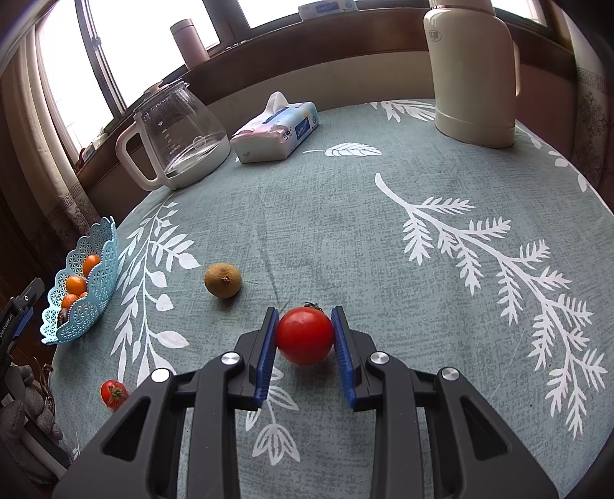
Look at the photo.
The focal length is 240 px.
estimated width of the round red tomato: 1.1 inches
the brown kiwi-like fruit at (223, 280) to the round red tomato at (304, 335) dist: 3.3 inches
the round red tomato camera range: 4.1 inches
